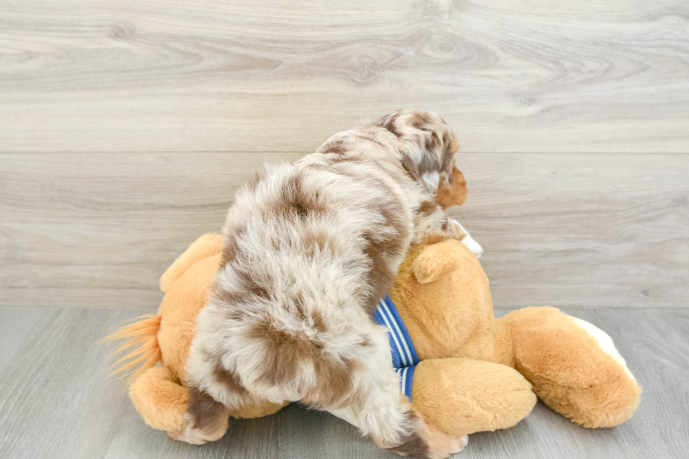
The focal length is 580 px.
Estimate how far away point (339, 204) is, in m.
0.452
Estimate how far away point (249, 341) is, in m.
0.433
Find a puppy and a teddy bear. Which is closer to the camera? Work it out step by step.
Puppy: at (323, 281), depth: about 43.4 cm
Teddy bear: at (440, 344), depth: about 51.9 cm
Compare the depths: 43.4 < 51.9
Closer to the camera: puppy
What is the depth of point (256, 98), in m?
0.653
